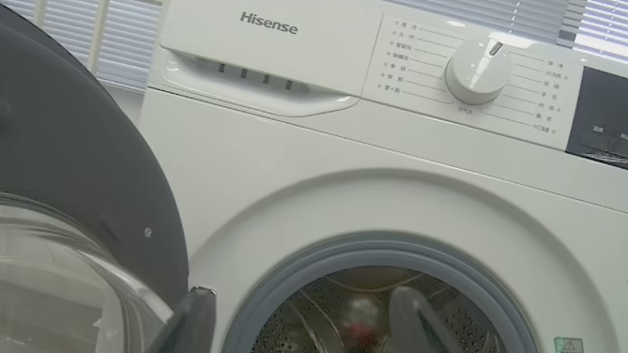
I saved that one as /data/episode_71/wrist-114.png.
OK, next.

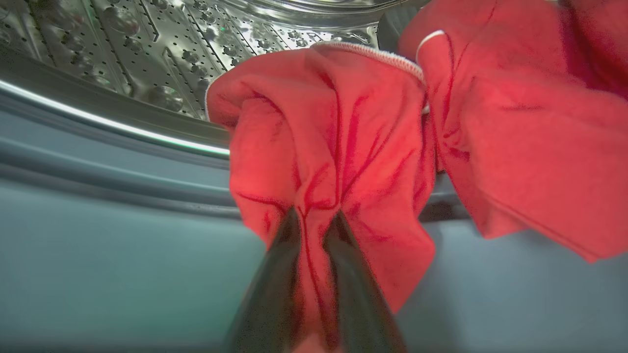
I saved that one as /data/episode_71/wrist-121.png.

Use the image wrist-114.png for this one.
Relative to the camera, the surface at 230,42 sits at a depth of 45.9 cm.
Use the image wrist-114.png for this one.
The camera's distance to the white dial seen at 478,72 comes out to 42.9 cm.
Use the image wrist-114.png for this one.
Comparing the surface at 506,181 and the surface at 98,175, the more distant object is the surface at 506,181.
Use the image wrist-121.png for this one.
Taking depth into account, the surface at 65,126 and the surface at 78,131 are 0.6 cm apart.
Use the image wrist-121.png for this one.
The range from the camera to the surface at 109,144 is 10.8 cm.
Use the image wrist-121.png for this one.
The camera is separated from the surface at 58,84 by 11.2 cm.
